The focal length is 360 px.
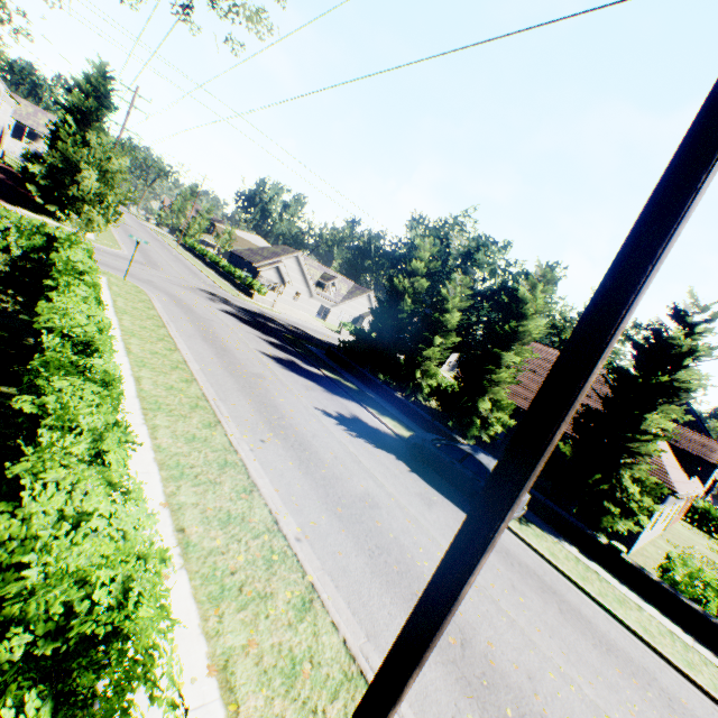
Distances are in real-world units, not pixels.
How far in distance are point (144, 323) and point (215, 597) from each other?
12.7 meters

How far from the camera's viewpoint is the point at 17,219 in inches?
583

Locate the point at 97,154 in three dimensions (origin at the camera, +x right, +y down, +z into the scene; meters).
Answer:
(-12.63, -9.87, 17.31)

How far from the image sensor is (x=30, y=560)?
9.22ft

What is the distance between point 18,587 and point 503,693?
6936 millimetres

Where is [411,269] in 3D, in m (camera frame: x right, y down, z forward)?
(3.62, -6.20, 24.94)

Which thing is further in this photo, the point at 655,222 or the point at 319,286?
the point at 319,286

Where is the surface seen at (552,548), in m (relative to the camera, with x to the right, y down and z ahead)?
(6.64, 6.49, 12.32)

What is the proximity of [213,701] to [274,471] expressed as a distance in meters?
5.17

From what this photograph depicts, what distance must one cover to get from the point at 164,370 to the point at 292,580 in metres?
8.04

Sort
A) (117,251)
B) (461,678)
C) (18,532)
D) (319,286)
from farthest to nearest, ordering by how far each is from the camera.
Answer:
(319,286) > (117,251) > (461,678) > (18,532)

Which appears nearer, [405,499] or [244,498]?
[244,498]

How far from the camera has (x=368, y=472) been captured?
1140 cm

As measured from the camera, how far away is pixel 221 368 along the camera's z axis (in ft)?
46.6

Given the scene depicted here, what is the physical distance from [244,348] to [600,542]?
17463 mm

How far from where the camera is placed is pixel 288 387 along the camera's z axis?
15906 millimetres

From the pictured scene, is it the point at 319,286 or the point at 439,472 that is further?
the point at 319,286

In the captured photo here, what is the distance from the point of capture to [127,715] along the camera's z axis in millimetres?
2918

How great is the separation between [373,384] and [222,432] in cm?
1467

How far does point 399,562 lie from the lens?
7828 millimetres

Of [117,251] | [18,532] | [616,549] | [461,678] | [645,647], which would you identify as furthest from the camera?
[117,251]

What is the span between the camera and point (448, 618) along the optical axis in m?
2.10

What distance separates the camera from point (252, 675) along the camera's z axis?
4.29 meters
